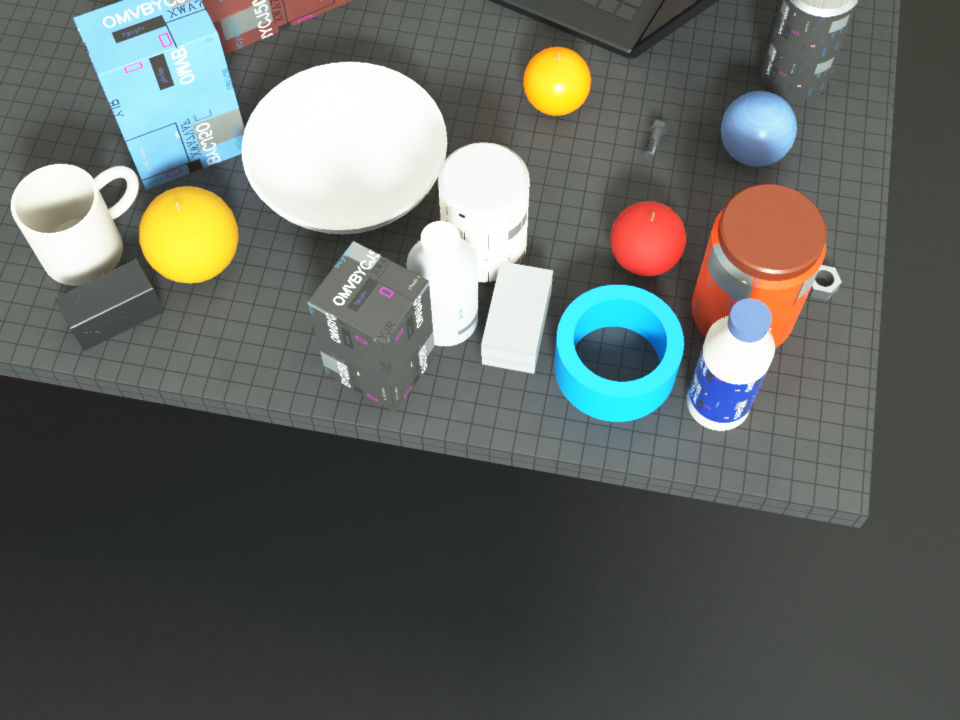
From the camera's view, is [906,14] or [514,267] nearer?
[514,267]

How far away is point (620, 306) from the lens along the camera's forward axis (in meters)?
1.066

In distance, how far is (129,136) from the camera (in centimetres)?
109.4

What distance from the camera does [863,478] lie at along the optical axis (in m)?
1.033

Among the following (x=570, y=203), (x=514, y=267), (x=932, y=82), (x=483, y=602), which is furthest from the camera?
(x=932, y=82)

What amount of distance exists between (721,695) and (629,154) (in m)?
0.987

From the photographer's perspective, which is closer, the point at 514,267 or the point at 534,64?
the point at 514,267

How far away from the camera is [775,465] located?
1.039 meters

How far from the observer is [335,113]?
118.3 centimetres

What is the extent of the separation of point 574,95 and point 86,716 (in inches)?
48.00

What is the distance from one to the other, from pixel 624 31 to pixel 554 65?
11.5 cm

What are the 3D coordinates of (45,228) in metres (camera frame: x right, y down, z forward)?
(-0.382, -0.116, 1.126)

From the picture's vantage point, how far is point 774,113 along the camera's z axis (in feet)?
3.663

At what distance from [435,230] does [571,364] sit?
154mm

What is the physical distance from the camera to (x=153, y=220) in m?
1.064

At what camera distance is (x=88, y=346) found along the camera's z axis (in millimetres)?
1086

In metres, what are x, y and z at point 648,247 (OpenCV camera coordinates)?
(0.141, -0.094, 1.072)
